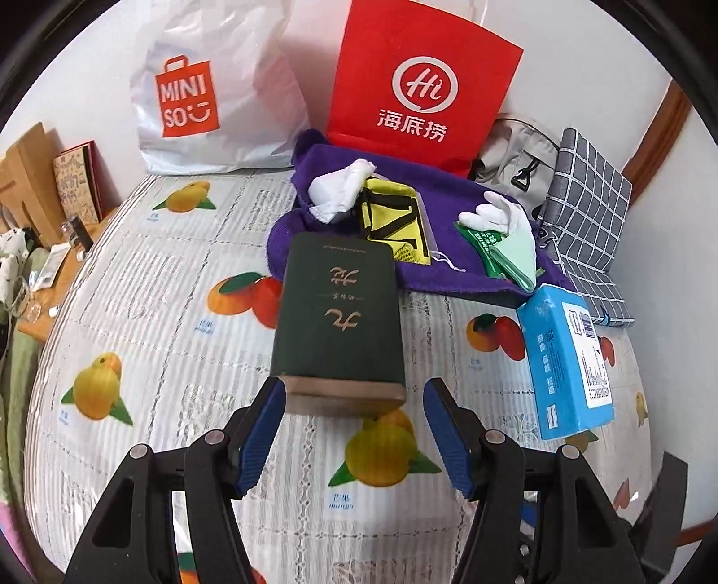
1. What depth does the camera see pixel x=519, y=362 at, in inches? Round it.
approx. 10 inches
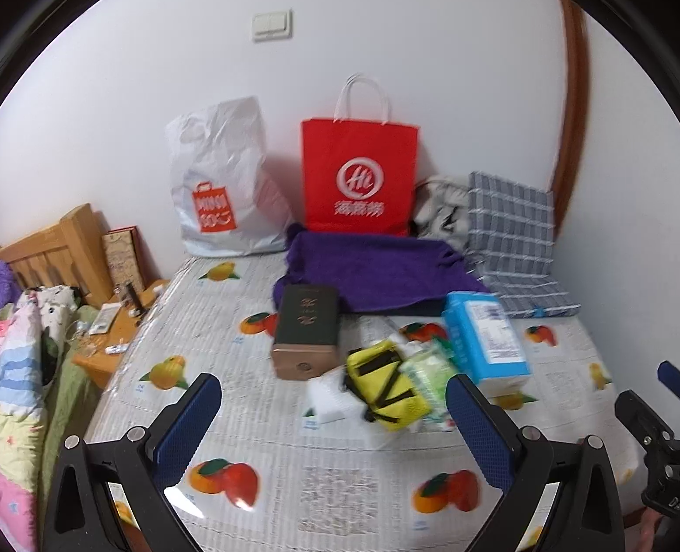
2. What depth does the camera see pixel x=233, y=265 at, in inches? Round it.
approx. 20 inches
